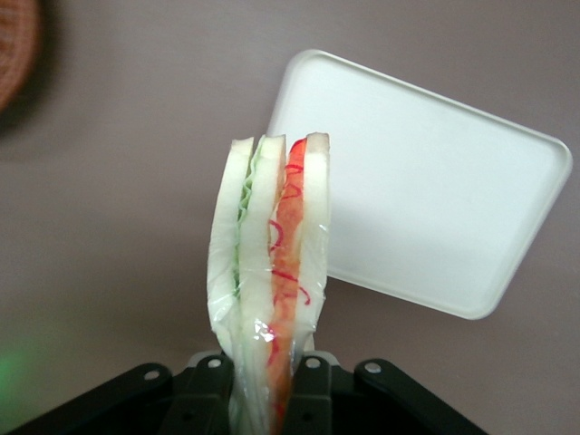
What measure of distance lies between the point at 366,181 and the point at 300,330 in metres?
0.355

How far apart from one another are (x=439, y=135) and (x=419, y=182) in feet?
0.208

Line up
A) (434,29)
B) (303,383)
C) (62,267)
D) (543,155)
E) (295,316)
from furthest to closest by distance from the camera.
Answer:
(62,267)
(543,155)
(434,29)
(295,316)
(303,383)

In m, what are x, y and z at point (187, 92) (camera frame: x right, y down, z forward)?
(-0.130, -0.159, 0.431)

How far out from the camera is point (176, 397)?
9.5cm

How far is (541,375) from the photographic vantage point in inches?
21.38

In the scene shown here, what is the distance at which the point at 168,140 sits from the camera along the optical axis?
0.446 metres

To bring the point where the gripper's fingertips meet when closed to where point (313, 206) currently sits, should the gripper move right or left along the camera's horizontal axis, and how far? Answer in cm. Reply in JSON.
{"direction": "right", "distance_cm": 2.1}

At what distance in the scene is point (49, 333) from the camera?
517 mm

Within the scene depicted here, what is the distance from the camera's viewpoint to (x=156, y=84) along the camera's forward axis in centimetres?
42.7

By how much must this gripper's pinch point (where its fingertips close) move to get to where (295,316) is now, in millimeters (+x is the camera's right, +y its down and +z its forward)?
(13, -17, -32)

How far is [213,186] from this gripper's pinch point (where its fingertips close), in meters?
0.328

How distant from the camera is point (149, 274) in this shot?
0.494 metres

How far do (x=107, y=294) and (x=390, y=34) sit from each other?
510 millimetres

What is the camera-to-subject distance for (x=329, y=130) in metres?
0.441

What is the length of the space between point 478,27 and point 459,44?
2.7 cm

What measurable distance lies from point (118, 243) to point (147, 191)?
0.284 feet

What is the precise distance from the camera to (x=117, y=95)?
16.91 inches

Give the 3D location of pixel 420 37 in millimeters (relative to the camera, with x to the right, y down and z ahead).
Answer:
(152, -220, 415)

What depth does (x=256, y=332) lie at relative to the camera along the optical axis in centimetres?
12.9

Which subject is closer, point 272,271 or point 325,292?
point 272,271

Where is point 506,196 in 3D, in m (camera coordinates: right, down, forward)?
(0.285, -0.035, 0.466)

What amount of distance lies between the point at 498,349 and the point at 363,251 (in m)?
0.268

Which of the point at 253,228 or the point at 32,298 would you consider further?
the point at 32,298

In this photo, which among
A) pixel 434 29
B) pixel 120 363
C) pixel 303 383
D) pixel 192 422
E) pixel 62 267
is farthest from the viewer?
pixel 120 363

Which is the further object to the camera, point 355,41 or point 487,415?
point 487,415

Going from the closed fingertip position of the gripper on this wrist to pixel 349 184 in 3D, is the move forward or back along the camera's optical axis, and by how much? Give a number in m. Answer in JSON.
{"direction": "forward", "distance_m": 0.296}
